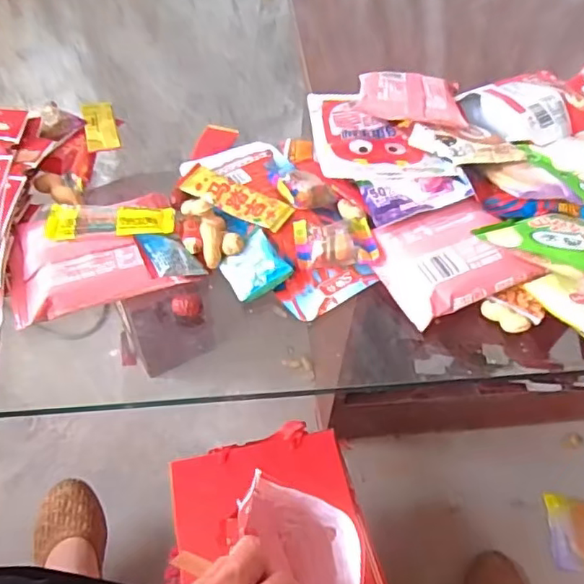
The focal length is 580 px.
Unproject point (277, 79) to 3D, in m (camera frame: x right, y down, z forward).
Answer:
(-0.027, -0.396, 1.077)

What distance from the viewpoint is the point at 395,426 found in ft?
2.779

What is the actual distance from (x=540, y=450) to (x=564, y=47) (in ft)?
2.398

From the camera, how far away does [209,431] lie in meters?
0.893

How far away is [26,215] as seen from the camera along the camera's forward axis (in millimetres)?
497

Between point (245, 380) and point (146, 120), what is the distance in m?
0.501

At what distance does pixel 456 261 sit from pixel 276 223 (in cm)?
15.0

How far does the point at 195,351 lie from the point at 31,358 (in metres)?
0.253

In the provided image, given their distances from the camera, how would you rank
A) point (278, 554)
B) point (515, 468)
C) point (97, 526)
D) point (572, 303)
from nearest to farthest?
point (572, 303) < point (278, 554) < point (97, 526) < point (515, 468)

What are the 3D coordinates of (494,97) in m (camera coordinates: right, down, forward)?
(0.201, -0.192, 0.575)

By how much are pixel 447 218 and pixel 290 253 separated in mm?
137

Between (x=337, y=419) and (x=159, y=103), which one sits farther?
(x=159, y=103)

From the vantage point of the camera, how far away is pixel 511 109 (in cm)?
56.5

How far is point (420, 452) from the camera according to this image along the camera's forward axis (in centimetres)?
90.0

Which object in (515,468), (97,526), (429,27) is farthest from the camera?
(429,27)

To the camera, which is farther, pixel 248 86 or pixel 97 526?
pixel 248 86

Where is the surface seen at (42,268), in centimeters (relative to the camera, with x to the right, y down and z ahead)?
(-19.4, -1.9, 44.9)

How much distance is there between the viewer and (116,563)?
32.47 inches

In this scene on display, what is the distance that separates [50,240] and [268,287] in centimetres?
17.6

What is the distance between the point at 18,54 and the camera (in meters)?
0.970

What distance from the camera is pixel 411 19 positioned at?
1009mm

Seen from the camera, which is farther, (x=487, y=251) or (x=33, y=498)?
(x=33, y=498)

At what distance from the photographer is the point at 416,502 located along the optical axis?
33.32 inches
